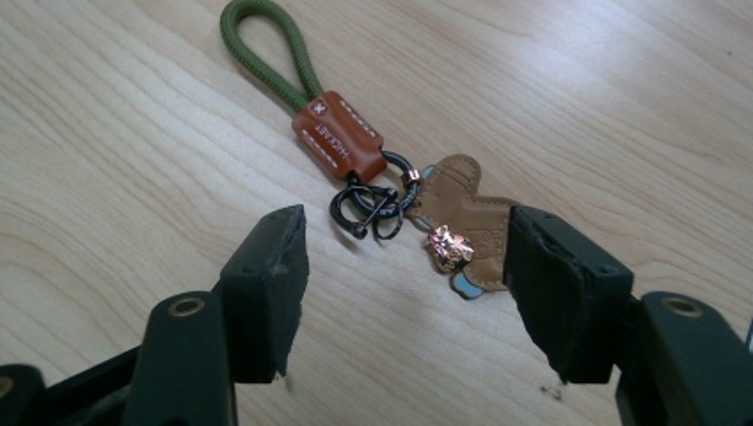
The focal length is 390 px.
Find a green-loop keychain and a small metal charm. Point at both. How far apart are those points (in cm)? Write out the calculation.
Green-loop keychain: pixel (464, 217), depth ≈ 15.3 cm
Small metal charm: pixel (450, 251), depth ≈ 15.1 cm
Difference in the image plane ≈ 1.4 cm
Depth difference = 15.3 - 15.1 = 0.2 cm
Distance = sqrt(difference in the image plane^2 + depth difference^2) = sqrt(1.4^2 + 0.2^2) = 1.4 cm
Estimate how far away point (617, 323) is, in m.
0.070
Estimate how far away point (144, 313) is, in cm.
13.4
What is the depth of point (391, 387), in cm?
13.8
